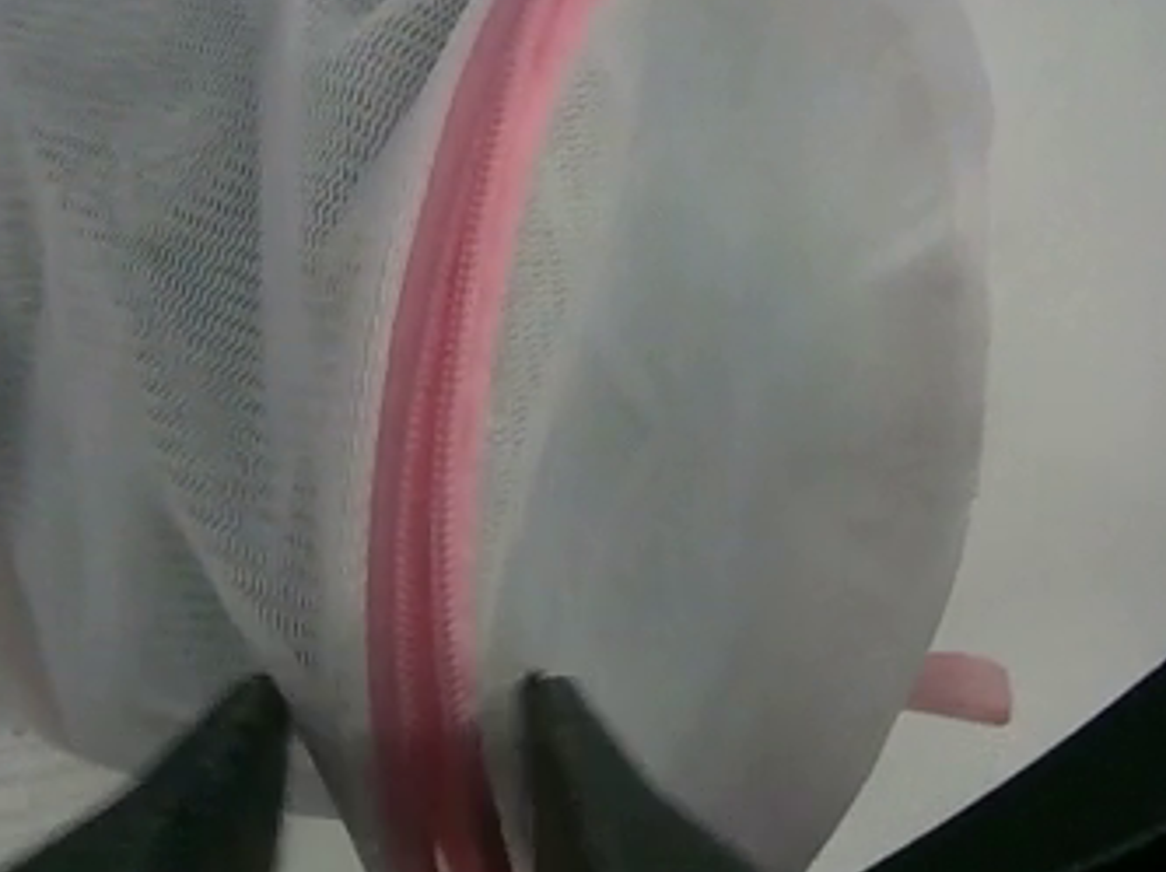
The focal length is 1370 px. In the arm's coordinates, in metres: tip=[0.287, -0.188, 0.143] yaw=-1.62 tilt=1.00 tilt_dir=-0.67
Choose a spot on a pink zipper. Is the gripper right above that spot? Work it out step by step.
Pink zipper: pixel (442, 814)
Going straight down, the gripper lands at: (10, 571)
Offset right in the picture ≈ -0.008 m (measured parallel to the ground, though from here the point appears right of the landing spot)
Offset up in the picture ≈ -0.009 m
Picture right, in the arm's axes = (cos(yaw), sin(yaw)) = (cos(-1.62), sin(-1.62)) = (-0.049, -0.999)
Picture up, in the arm's axes = (-sin(yaw), cos(yaw)) = (0.999, -0.049)
Move = offset right * picture right + offset up * picture up = -0.008 * (-0.049, -0.999) + (-0.009) * (0.999, -0.049) = (-0.009, 0.008) m
Goal = tip + move = (0.287, -0.188) + (-0.009, 0.008) = (0.278, -0.180) m
Distance to move = sqrt((-0.009)^2 + 0.008^2) = 0.012 m
Lined up (within 0.02 m)? 0.012 < 0.02, so yes
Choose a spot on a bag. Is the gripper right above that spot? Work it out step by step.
Bag: pixel (393, 218)
Going straight down, the gripper lands at: (10, 571)
Offset right in the picture ≈ -0.010 m (measured parallel to the ground, though from here the point appears right of the landing spot)
Offset up in the picture ≈ 0.050 m
Picture right, in the arm's axes = (cos(yaw), sin(yaw)) = (cos(-1.62), sin(-1.62)) = (-0.049, -0.999)
Picture up, in the arm's axes = (-sin(yaw), cos(yaw)) = (0.999, -0.049)
Move = offset right * picture right + offset up * picture up = -0.010 * (-0.049, -0.999) + 0.050 * (0.999, -0.049) = (0.050, 0.008) m
Goal = tip + move = (0.287, -0.188) + (0.050, 0.008) = (0.337, -0.180) m
Distance to move = sqrt(0.050^2 + 0.008^2) = 0.051 m
Lined up (within 0.02 m)? 0.051 >= 0.02, so no
